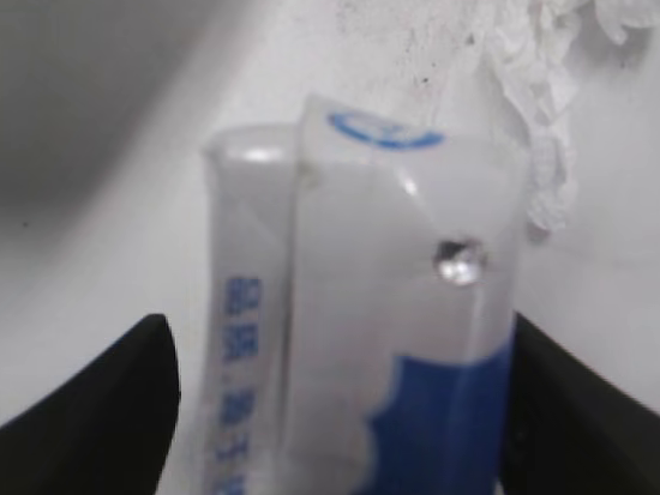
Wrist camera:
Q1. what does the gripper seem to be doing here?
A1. it seems to be grasping or picking up a plastic-wrapped package.

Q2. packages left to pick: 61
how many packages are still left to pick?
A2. 61 packages

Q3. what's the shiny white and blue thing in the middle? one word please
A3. package

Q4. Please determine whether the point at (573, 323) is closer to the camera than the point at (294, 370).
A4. nope

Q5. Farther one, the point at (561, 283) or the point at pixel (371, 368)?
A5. the point at (561, 283)

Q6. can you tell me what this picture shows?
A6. a blurry close-up of a shiny white and blue plastic package with blue chinese characters on its side, between two dark gripper fingers over a pale surface with some crumpled white scraps.

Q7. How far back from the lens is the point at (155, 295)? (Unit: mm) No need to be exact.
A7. roughly 160mm

